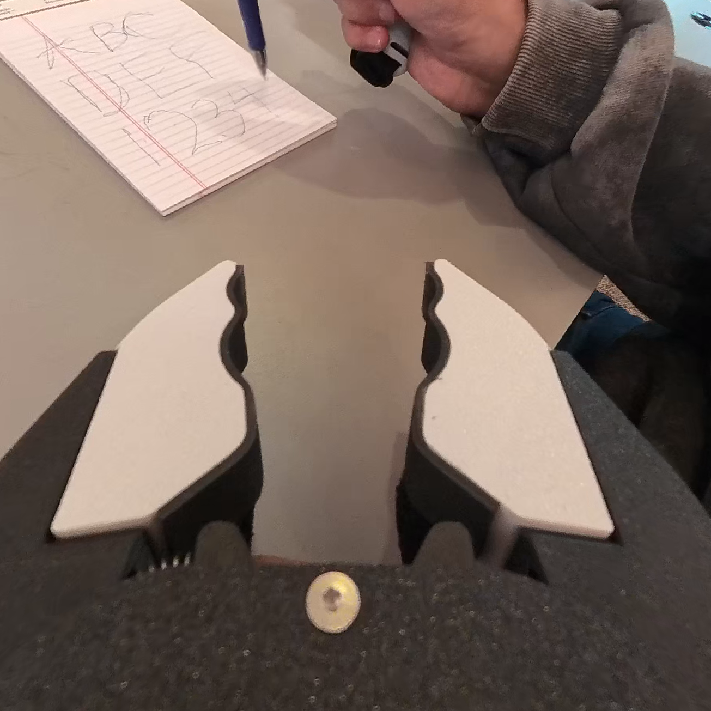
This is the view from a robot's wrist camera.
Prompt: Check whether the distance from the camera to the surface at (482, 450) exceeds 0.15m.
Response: no

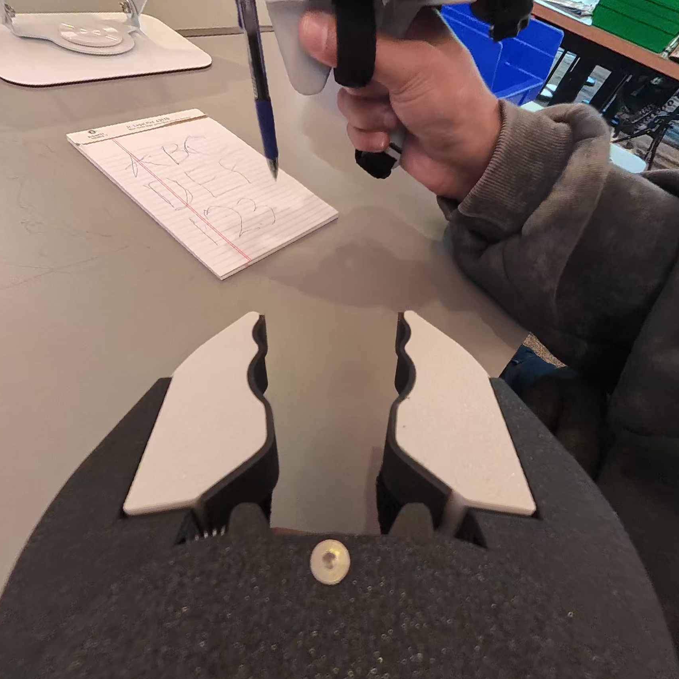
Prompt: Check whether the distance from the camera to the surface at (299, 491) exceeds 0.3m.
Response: no

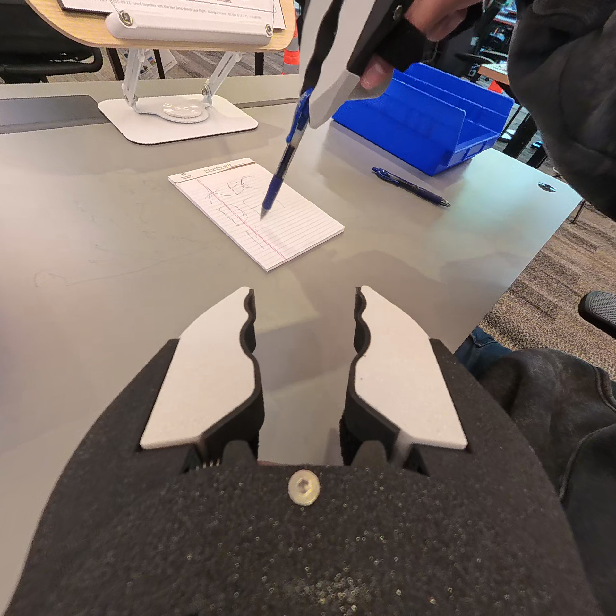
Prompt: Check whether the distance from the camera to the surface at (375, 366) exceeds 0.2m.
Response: no

